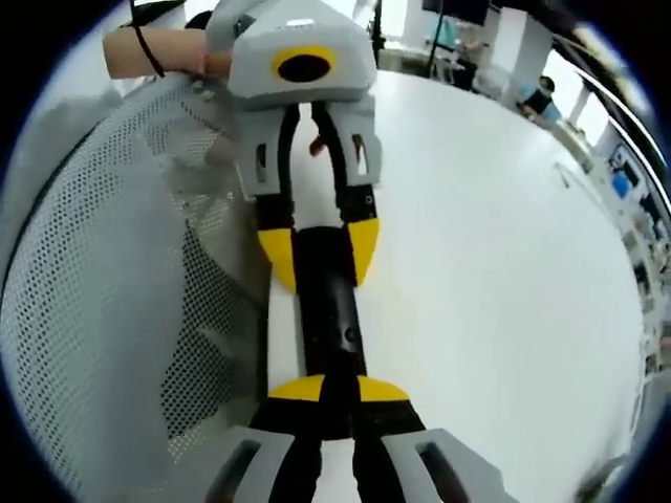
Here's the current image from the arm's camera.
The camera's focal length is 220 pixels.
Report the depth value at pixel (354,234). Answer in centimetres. 13.5 centimetres
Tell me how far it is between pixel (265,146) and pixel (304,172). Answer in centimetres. 11.0 centimetres
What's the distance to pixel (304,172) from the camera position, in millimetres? 219 millimetres
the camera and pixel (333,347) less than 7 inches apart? Yes
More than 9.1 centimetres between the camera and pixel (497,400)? Yes
